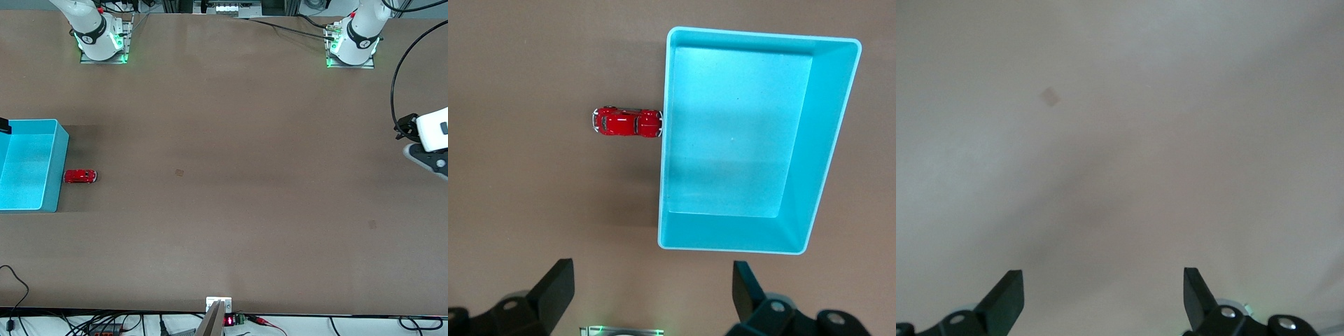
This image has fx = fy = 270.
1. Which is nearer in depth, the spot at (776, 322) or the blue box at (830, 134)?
The spot at (776, 322).
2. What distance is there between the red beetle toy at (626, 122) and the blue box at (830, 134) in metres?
0.299 m.
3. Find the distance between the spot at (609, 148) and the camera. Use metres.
0.479 m.
